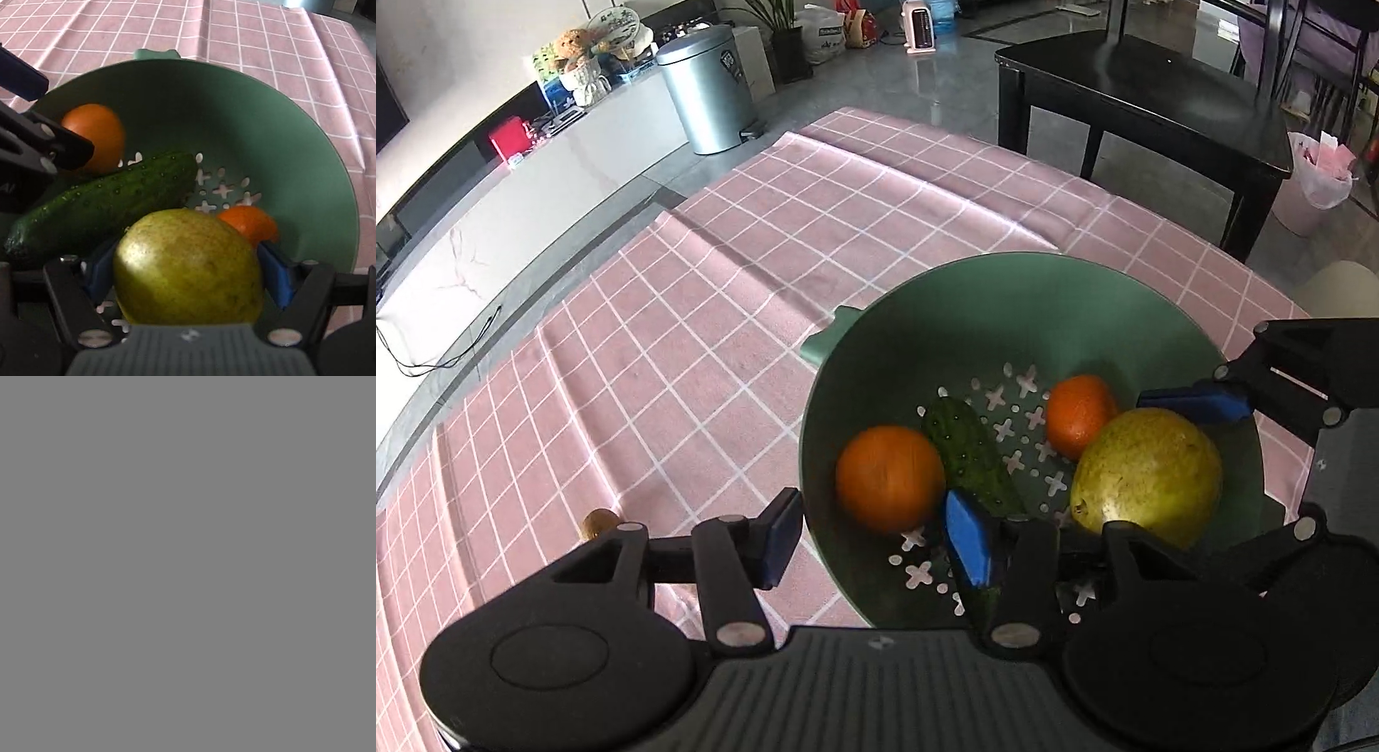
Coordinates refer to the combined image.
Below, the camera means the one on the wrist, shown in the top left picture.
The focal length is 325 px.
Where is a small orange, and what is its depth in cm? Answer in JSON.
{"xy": [250, 221], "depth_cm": 19.2}
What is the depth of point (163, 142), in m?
0.253
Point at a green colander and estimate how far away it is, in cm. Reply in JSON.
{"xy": [237, 77], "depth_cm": 21.4}
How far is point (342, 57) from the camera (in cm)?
40.7
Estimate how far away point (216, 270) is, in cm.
10.5
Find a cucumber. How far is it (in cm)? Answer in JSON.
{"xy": [106, 202], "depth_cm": 17.1}
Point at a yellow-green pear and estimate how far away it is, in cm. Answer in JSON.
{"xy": [188, 266], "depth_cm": 10.4}
